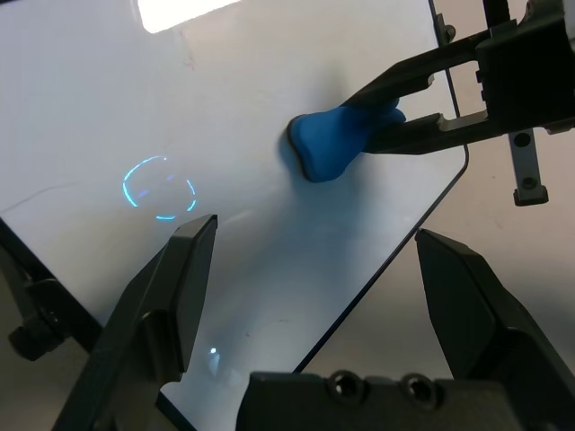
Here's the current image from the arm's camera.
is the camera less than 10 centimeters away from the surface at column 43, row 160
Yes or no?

No.

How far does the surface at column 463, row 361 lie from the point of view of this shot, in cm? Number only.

9.0

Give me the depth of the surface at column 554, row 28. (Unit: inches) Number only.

5.1

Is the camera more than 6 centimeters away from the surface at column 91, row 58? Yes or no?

Yes.

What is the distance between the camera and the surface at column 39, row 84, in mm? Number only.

122

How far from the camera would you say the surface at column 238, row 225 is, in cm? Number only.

18.0

